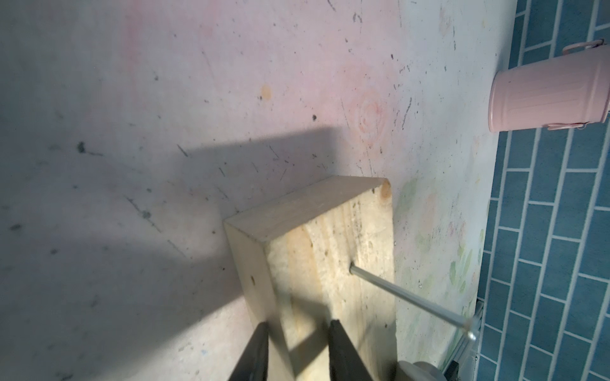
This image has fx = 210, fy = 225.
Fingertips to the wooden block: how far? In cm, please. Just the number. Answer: 4.4
